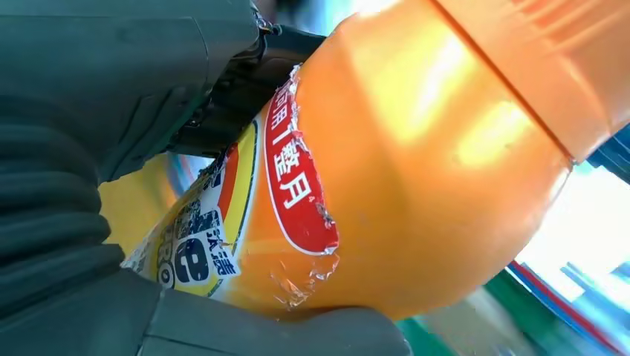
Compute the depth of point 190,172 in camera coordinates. 42.6 cm
